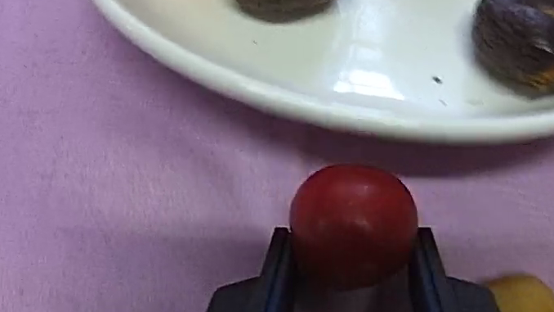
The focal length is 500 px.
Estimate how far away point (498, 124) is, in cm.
11.6
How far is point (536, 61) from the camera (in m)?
0.14
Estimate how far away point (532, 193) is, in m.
0.15
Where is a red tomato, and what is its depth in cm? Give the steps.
Position in the image: (350, 215)
Opposite edges: (290, 227), (417, 227)
Apparent size = 417 - 290 = 127 px
Actual size ≈ 2.9 cm
Depth = focal length × actual size / apparent size = 500 × 2.9 / 127 = 11.4 cm
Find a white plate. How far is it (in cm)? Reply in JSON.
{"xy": [387, 64], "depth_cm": 16.3}
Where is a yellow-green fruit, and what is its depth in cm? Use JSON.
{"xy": [528, 304], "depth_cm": 11.1}
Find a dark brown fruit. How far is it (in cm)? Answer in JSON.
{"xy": [532, 41], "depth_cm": 14.2}
